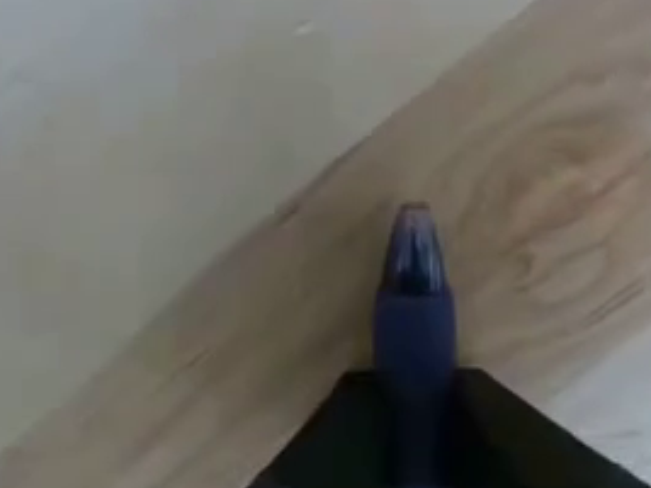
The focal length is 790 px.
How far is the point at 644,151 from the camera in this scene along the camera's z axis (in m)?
0.092

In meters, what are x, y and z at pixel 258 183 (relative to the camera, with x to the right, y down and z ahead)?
(-0.007, -0.007, 0.090)

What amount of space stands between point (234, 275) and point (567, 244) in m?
0.040

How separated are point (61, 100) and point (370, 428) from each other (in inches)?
1.90

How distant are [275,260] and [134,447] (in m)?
0.030

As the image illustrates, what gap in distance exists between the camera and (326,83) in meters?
0.087

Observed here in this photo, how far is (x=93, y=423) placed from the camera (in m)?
0.097

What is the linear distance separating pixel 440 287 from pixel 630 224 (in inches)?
0.97

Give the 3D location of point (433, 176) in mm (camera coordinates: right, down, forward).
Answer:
(12, -8, 91)

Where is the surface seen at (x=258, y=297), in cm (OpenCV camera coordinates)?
(-0.8, 0.6, 9.4)

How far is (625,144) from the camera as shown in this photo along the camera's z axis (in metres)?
0.091

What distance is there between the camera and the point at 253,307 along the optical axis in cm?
9.4

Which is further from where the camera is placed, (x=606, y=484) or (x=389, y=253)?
(x=389, y=253)

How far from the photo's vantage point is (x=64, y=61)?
8.4cm

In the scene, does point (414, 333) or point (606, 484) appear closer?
point (606, 484)

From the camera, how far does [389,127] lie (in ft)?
0.291

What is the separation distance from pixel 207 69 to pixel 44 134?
19mm

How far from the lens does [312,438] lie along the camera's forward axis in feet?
0.269

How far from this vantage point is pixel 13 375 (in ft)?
0.309

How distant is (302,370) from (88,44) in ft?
0.146
